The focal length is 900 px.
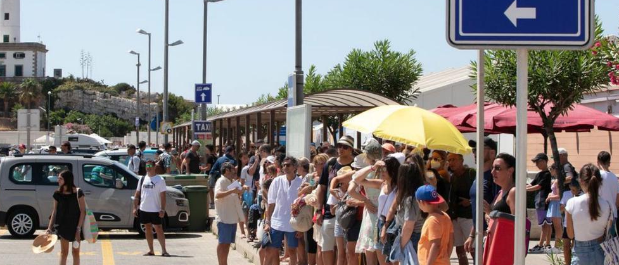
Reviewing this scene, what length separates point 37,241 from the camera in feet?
37.8

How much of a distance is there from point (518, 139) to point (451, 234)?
126 inches

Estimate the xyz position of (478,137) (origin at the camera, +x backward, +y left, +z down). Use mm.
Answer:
(-4611, -858, 28)

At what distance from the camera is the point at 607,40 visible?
11.2 m

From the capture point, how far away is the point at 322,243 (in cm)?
1019

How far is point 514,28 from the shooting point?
4112mm

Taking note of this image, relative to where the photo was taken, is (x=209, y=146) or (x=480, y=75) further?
(x=209, y=146)

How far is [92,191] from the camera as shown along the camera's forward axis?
18.3 metres

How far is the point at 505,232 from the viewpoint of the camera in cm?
721

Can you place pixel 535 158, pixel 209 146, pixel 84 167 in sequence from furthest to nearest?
1. pixel 209 146
2. pixel 84 167
3. pixel 535 158

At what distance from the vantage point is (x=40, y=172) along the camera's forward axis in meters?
18.3

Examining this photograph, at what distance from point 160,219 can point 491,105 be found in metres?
6.18

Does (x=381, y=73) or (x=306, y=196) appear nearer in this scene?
(x=306, y=196)

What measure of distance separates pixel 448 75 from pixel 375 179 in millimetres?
36159

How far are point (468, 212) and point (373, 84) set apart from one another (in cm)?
2749

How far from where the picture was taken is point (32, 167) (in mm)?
18256

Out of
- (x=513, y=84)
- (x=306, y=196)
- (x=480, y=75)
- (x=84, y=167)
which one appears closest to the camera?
(x=480, y=75)

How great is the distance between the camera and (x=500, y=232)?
7197 millimetres

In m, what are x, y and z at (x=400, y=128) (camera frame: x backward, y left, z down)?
(-10.37, -1.04, -0.05)

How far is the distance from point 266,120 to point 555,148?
16.8 m

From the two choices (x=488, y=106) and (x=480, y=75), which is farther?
(x=488, y=106)

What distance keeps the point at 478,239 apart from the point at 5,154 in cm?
4350

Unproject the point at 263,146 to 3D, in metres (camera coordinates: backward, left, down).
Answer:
(-15.26, 0.78, 0.24)
